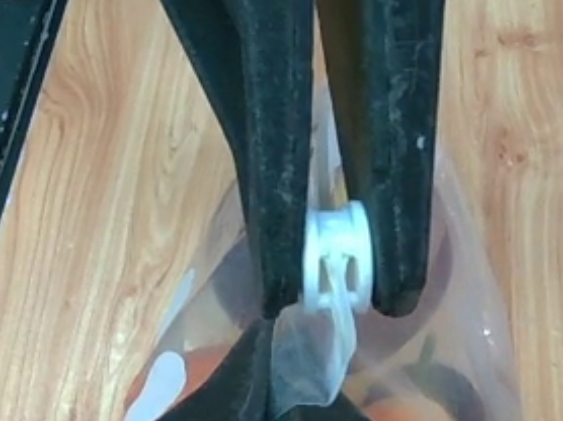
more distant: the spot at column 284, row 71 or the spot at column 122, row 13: The spot at column 122, row 13
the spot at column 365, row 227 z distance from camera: 102 mm
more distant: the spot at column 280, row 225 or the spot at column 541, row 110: The spot at column 541, row 110
